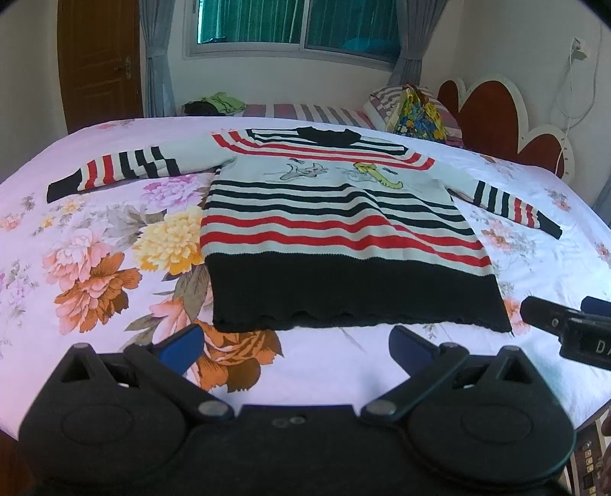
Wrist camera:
A string stretched from the spot at (x=196, y=169) to the spot at (x=458, y=310) would measure 45 cm.
The Euclidean distance from the spot at (x=151, y=90) to the spot at (x=70, y=188) measures 172 cm.
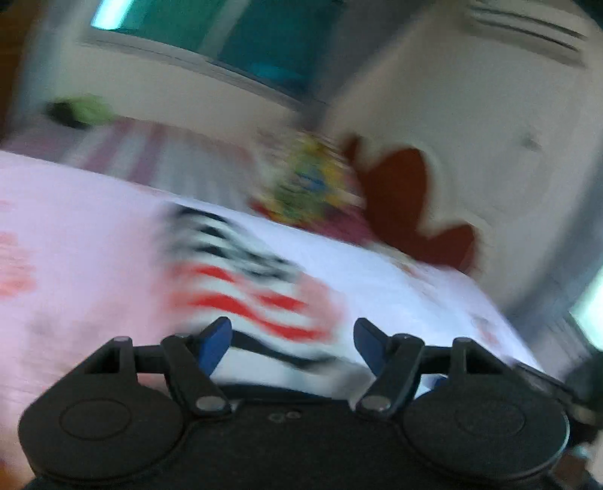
A string stretched from the spot at (x=384, y=182) to the spot at (x=179, y=46) would measure 152 cm.
The Euclidean distance from the spot at (x=278, y=163) to the spot at (x=251, y=130) measures 53 cm.
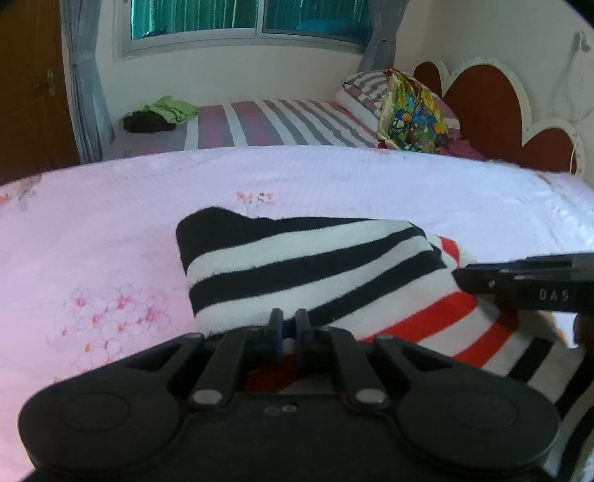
A string stretched from the spot at (x=177, y=49) to the spot at (x=201, y=191) would measure 152 cm.
The Euclidean distance from the spot at (x=128, y=52) to the spot at (x=90, y=77) measures 26 cm.
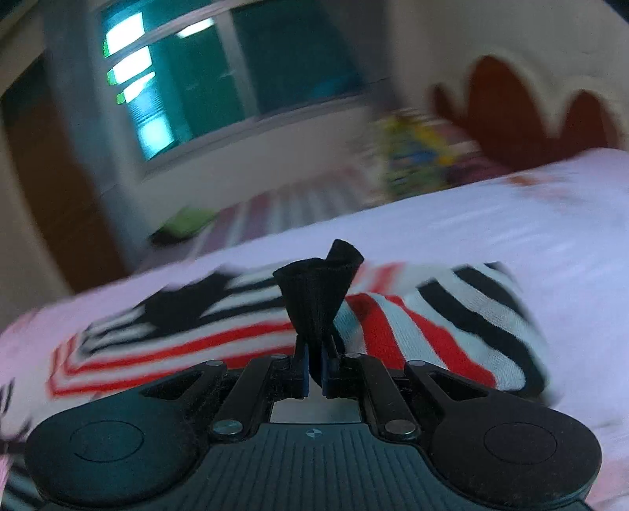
A string stretched from the spot at (x=461, y=166) to the spot at (x=191, y=95) would measure 162 cm.
The Euclidean distance from the spot at (x=248, y=203) to the spot at (x=453, y=46) measures 152 cm.
